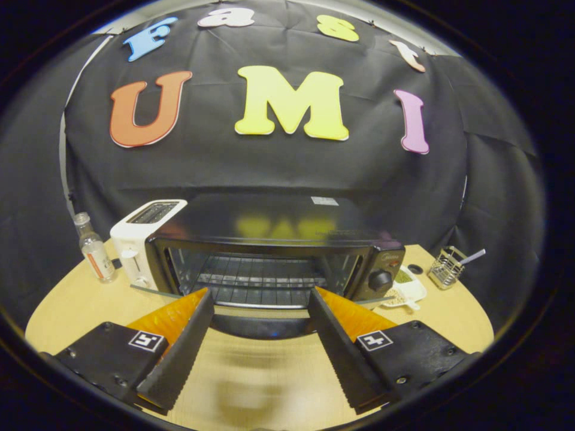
> Need depth of the surface at 393,156 from the camera.
59.5 cm, roughly.
> How far is the white dish at 407,292 from the toaster oven at 272,254?
Straight line: 38.2 cm.
> Is the white toaster at 128,234 more distant from the camera than 10 cm? True or false?
true
